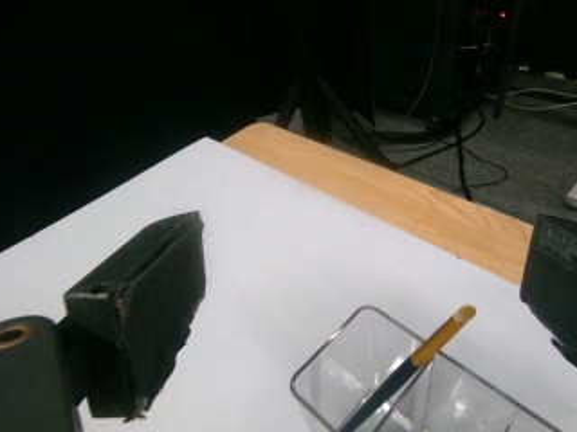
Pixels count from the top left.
Query: Give the pixel coordinates of a pencil.
Result: (410,366)
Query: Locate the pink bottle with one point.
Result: Pink bottle not found.
